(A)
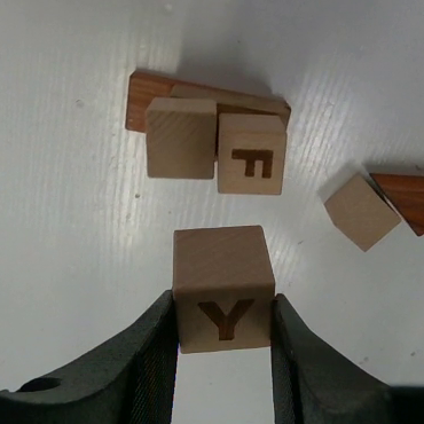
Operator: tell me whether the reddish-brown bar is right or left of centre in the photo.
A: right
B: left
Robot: B: left
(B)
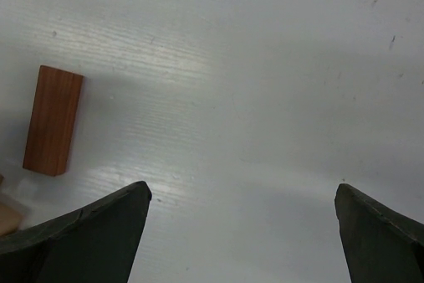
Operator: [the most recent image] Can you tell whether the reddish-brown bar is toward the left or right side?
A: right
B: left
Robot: B: left
